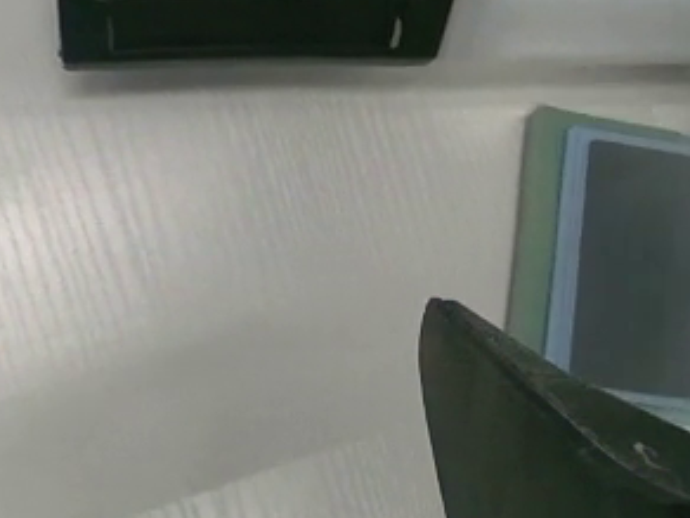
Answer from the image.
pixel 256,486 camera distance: 30.5 cm
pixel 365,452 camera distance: 31.4 cm
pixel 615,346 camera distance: 33.7 cm
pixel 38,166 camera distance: 29.4 cm
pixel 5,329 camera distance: 28.8 cm
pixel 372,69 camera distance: 32.4 cm
